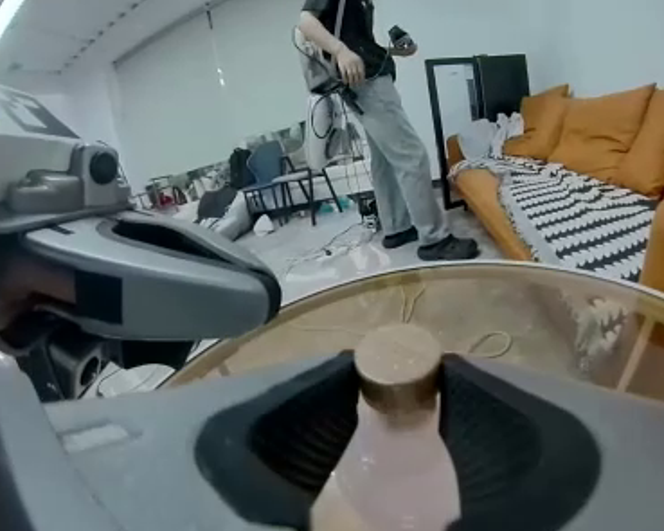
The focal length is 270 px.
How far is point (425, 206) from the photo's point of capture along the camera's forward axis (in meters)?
1.269

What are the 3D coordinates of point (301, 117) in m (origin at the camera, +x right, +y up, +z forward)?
(-0.412, 1.697, 2.913)

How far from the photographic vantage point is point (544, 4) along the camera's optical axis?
2.697 feet

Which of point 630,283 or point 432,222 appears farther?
point 432,222

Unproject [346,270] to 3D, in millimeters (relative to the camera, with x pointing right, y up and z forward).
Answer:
(80, -32, 1566)

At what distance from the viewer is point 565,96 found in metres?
0.938

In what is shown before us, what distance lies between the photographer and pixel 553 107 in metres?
0.961

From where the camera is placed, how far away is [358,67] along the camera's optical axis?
0.980 meters

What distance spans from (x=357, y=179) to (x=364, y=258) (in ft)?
4.970

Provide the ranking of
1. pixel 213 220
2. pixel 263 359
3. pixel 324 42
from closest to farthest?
pixel 263 359 → pixel 324 42 → pixel 213 220

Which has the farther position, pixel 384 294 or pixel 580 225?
pixel 580 225

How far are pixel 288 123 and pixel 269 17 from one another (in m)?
1.296

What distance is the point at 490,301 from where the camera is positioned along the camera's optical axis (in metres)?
0.352

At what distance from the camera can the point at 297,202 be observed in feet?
10.244

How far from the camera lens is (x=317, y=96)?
1280 millimetres

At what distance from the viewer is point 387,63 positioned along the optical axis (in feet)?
3.599

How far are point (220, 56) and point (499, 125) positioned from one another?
10.710 ft

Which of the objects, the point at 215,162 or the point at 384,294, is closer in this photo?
the point at 384,294

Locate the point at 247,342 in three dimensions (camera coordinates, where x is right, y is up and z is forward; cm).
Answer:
(-12.3, -11.3, 40.0)

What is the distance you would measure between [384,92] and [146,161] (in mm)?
3932

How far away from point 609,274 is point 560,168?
78.7 cm

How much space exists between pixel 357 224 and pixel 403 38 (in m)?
1.427

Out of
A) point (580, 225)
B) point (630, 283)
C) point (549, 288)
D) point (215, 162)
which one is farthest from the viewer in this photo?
point (215, 162)
